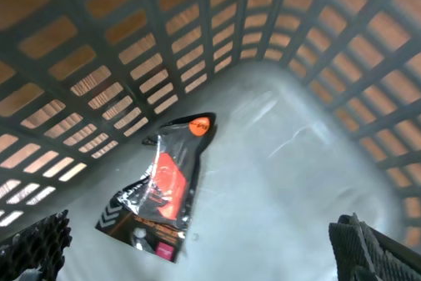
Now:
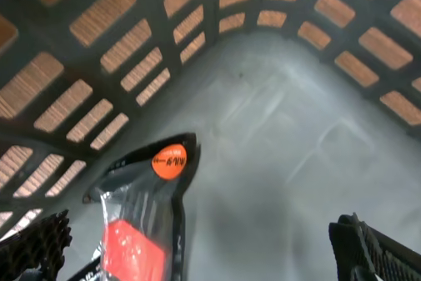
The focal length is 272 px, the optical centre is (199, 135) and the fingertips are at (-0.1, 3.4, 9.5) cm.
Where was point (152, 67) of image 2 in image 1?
[198, 71]
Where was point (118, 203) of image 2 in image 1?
[166, 143]
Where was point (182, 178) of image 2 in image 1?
[204, 138]
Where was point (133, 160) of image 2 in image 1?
[177, 122]
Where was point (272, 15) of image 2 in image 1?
[273, 53]
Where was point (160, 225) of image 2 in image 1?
[186, 162]
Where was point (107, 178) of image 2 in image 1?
[160, 129]
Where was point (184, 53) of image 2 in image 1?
[217, 67]
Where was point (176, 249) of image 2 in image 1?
[192, 182]
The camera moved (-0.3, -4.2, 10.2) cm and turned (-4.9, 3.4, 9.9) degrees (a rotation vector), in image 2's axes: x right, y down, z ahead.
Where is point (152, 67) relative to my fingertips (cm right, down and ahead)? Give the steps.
Same point in image 1: (198, 71)
Lens distortion: small
Without the rotation = (198, 71) rotated by (4.9, -3.4, -9.9) degrees = (168, 48)
Parallax in y = 48 - 67 = -19 px
Pixels from centre = 48 - 135 = -87 px
Depth = (focal length * move down - pixels from centre * move ahead) / parallax = (272 * (-4.2) - (-87) * 10.2) / (-19) = (-1142.4 - (-887.4)) / (-19) = -255 / (-19) = 13.4 cm
Right of the camera = (x - centre x) * depth / focal length = (152 - 199) * 13.4 / 272 = -2.3 cm
Down from the camera = (y - centre y) * depth / focal length = (67 - 135) * 13.4 / 272 = -3.4 cm
Offset = (right, down, depth) - fingertips = (-2.3, -3.4, 13.4) - (-0.1, 3.4, 9.5) = (-2.2, -6.8, 3.9) cm
Would closing now pinch that exact spot? no
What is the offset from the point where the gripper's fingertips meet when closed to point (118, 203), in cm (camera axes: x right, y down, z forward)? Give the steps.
Same point in image 1: (166, 143)
Lens distortion: small
Without the rotation = (166, 143) rotated by (4.9, -3.4, -9.9) degrees = (149, 127)
Parallax in y = 127 - 203 = -76 px
Pixels from centre = 127 - 135 = -8 px
Depth = (focal length * move down - pixels from centre * move ahead) / parallax = (272 * (-4.2) - (-8) * 10.2) / (-76) = (-1142.4 - (-81.6)) / (-76) = -1060.8 / (-76) = 14.0 cm
Right of the camera = (x - centre x) * depth / focal length = (118 - 199) * 14.0 / 272 = -4.2 cm
Down from the camera = (y - centre y) * depth / focal length = (203 - 135) * 14.0 / 272 = 3.5 cm
Offset = (right, down, depth) - fingertips = (-4.2, 3.5, 14.0) - (-0.1, 3.4, 9.5) = (-4.1, 0.1, 4.5) cm
Would closing now pinch that exact spot? no
